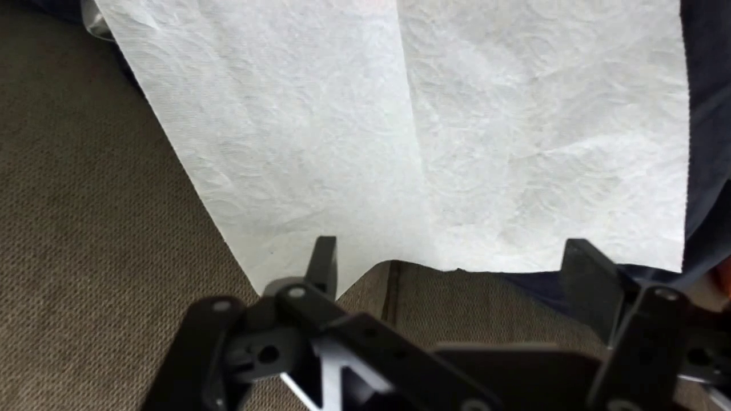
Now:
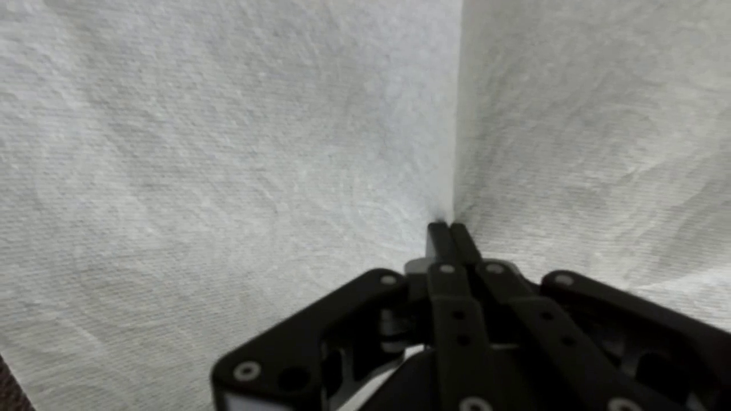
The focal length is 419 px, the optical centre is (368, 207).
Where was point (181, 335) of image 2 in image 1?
[268, 182]
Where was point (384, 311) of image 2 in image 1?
on the gripper
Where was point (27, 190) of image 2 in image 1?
[196, 102]
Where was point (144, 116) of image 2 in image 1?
[243, 63]
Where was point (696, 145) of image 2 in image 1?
[577, 55]
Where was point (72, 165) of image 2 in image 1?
[213, 89]
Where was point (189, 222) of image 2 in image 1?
[268, 119]
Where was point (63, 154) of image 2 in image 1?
[209, 84]
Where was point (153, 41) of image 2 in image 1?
[244, 24]
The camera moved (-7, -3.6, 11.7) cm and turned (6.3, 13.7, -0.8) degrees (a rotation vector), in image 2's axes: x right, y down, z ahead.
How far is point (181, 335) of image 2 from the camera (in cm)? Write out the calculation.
In image 1: (268, 182)
Lens distortion: small
Corrected for the turn = (268, 182) rotated by (-6.3, -13.7, 0.8) degrees = (153, 226)
Disparity in y = 226 - 335 = -109 px
Pixels from centre = 226 - 207 = 19 px
Depth = (focal length * move down - pixels from centre * move ahead) / disparity = (419 * (-3.6) - 19 * 11.7) / (-109) = (-1508.4 - 222.3) / (-109) = -1730.7 / (-109) = 15.9 cm
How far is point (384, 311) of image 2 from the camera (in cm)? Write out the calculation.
In image 1: it moves with the camera, so can't triangulate
Estimated depth ~ 11.6 cm
